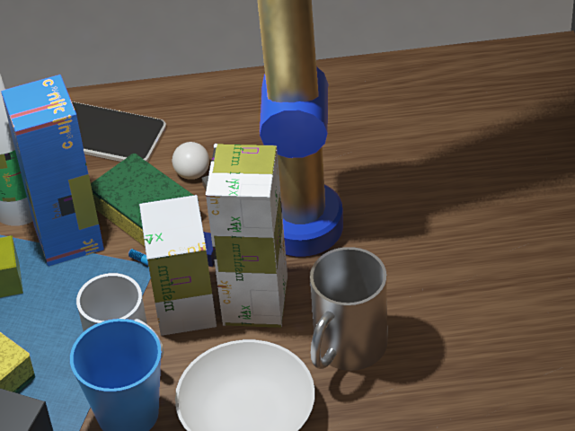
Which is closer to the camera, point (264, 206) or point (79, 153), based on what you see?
point (264, 206)

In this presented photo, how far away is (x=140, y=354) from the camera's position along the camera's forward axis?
5.500 feet

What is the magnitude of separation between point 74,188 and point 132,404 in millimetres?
269

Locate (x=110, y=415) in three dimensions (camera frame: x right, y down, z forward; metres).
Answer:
(-0.175, 0.197, 1.638)

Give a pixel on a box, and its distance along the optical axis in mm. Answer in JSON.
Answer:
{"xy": [178, 265], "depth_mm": 1688}

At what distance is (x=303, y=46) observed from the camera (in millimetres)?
1633

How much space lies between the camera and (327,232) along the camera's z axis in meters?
1.81

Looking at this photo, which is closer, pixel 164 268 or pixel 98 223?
pixel 164 268

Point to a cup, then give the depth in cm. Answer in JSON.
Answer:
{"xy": [119, 366], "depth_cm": 169.4}

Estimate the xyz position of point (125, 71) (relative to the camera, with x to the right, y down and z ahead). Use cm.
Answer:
(-29.1, -25.8, 298.2)

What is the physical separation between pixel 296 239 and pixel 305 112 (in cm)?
18.4

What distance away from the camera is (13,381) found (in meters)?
1.71

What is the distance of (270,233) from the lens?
1.66 m

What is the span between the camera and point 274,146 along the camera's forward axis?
1660 mm

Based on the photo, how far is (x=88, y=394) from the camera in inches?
63.82

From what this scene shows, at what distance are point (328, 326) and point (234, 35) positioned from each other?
1.43 metres

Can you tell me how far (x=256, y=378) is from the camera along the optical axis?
171.2cm

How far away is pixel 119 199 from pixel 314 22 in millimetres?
1258

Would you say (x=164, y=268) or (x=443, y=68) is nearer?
(x=164, y=268)
